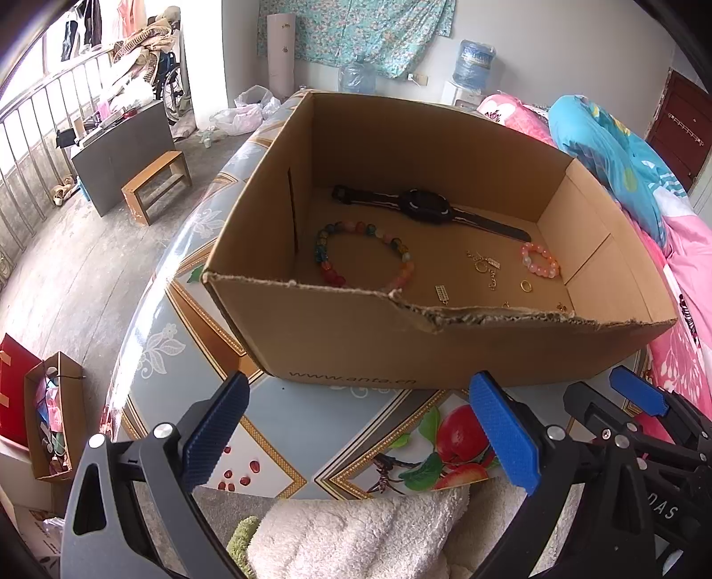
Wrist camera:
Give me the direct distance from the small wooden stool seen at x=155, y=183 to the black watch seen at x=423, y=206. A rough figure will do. 1.29 m
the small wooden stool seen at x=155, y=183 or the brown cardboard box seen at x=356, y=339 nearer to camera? The brown cardboard box
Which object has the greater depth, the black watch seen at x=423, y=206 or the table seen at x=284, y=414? The black watch
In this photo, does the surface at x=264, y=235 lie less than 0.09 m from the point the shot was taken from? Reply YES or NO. NO
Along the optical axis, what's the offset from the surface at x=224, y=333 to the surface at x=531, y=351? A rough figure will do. -0.07 m
